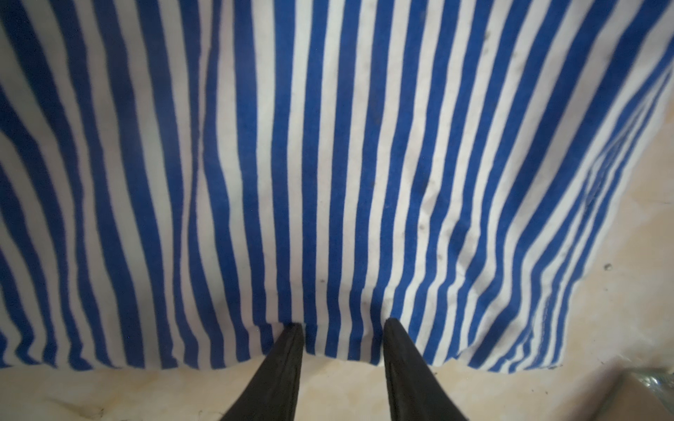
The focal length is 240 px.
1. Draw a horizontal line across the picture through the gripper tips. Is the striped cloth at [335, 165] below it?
no
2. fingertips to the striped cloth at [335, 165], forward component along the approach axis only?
10 mm
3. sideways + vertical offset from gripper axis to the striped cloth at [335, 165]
1 mm left, 64 mm up
